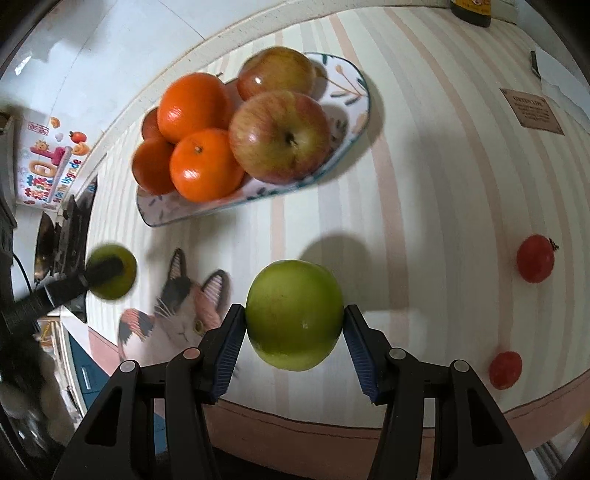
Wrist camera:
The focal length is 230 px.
(1) How far is the spot at pixel 380,124 from me, looking through this camera (centimetres)?
Solution: 15.3cm
(2) Is the spot at pixel 346,288 out past 30cm from the camera?
Solution: no
(3) Taking depth into account, what's the distance between the spot at pixel 483,324 and the spot at pixel 346,288 (centimetres)?
Solution: 10.5cm
(4) distance from camera to the spot at pixel 278,326 (centimetres)?
Solution: 9.8cm
(5) Is the spot at pixel 302,444 less than 6cm out from the lens?
Solution: no
(6) the depth at the spot at pixel 483,324 (centimetres)?
Solution: 10.7cm
